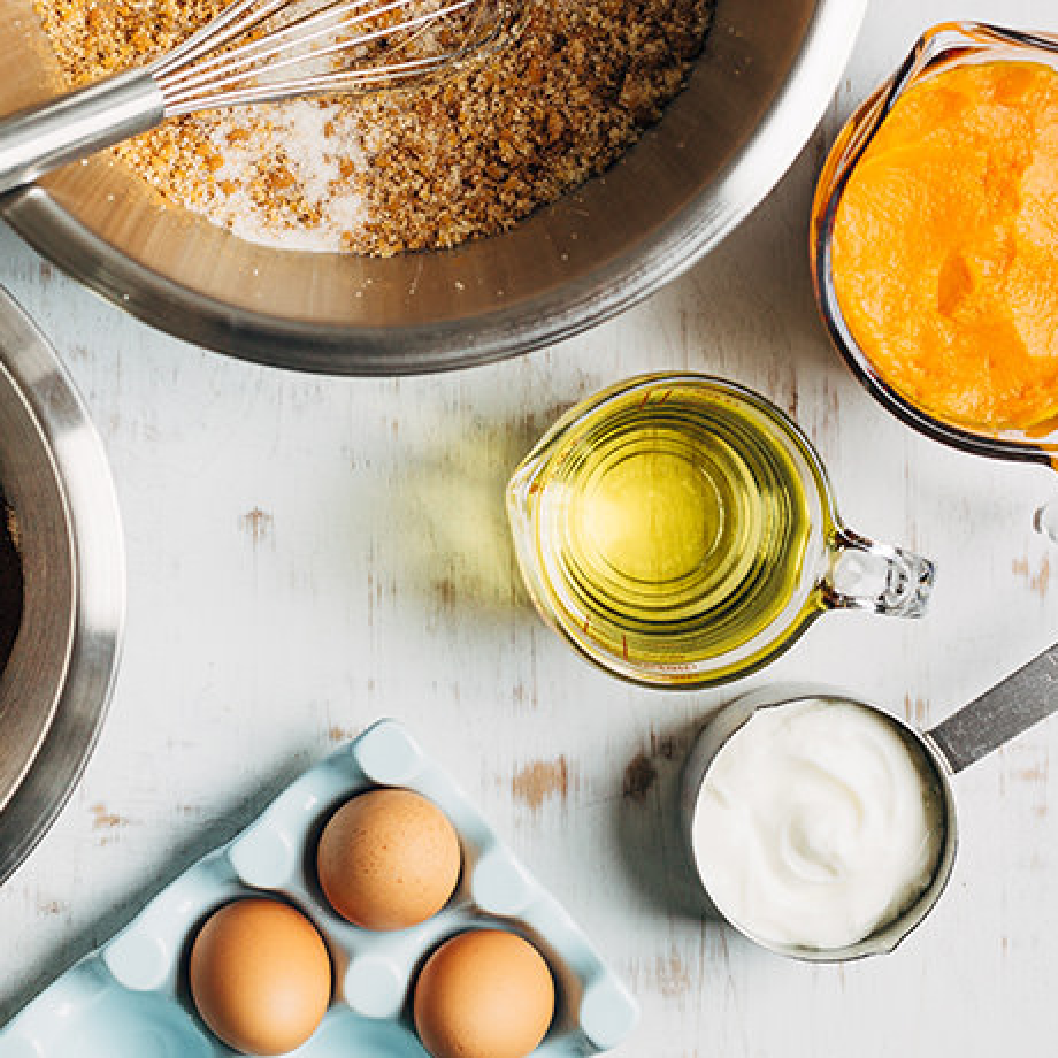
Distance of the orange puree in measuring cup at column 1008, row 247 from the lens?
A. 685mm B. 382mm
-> A. 685mm
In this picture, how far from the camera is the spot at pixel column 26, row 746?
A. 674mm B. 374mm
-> A. 674mm
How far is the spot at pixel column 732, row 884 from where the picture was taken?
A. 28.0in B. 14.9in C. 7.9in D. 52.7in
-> A. 28.0in
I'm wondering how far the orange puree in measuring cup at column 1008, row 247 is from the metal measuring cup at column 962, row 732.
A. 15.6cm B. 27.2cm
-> A. 15.6cm
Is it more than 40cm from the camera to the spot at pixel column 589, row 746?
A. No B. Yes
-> B. Yes
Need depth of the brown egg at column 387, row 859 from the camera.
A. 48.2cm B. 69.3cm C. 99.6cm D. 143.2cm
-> B. 69.3cm
